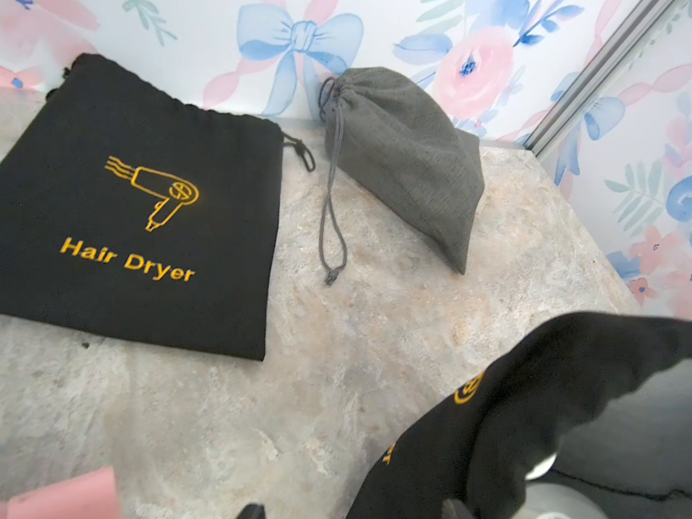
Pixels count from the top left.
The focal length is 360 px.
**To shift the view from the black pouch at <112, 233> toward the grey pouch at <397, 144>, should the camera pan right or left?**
right

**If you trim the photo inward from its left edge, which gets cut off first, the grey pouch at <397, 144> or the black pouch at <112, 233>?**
the black pouch

